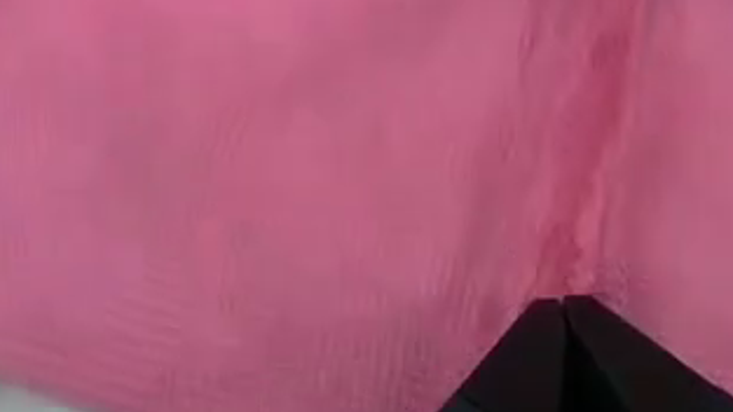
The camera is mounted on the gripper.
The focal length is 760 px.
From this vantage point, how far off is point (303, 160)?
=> About 12 centimeters
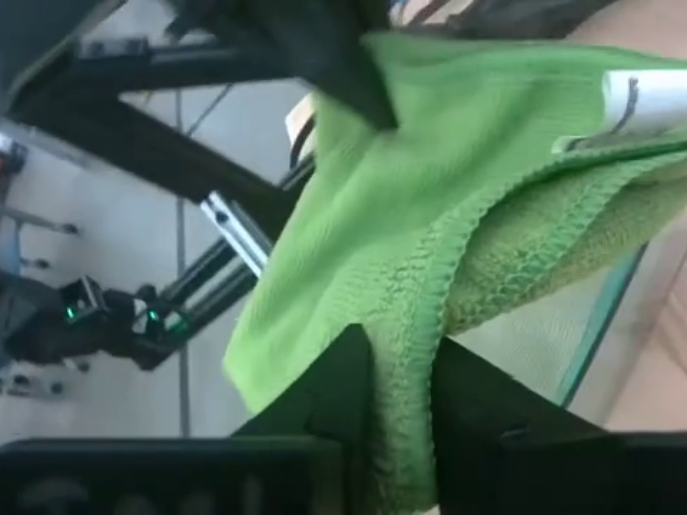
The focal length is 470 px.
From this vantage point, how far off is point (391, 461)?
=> About 8 centimeters
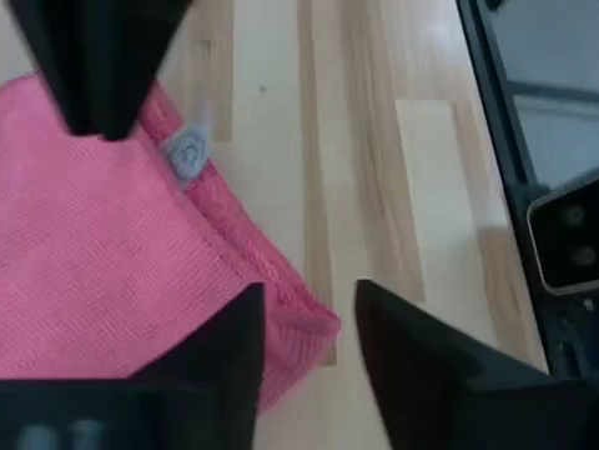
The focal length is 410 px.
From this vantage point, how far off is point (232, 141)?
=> About 19 centimeters
